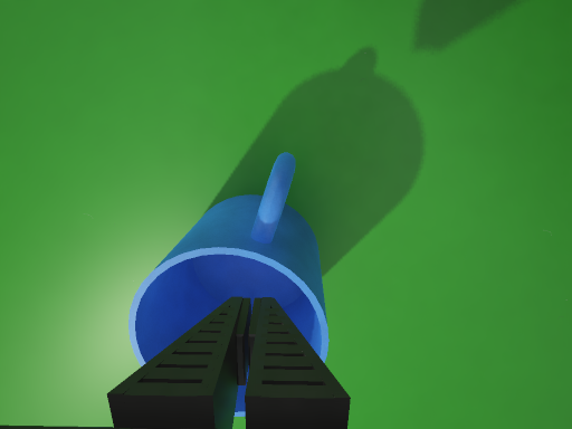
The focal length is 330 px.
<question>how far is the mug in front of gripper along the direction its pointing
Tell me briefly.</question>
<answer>Approx. 113 mm.</answer>
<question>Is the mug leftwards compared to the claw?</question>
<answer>Yep</answer>
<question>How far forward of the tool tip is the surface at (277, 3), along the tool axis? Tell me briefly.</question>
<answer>Something like 120 mm.</answer>
